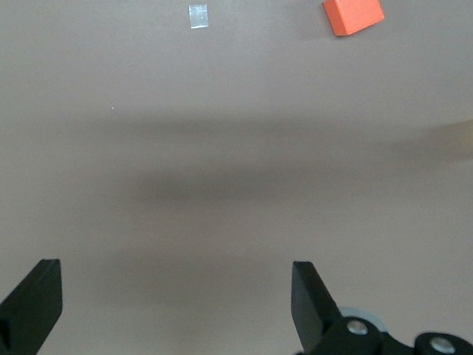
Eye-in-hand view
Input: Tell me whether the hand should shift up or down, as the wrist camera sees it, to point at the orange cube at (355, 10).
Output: up
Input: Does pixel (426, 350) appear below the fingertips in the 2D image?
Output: yes
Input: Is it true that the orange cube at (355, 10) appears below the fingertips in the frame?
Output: no
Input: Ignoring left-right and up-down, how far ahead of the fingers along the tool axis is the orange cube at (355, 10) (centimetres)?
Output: 32.5 cm
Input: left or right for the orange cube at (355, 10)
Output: right
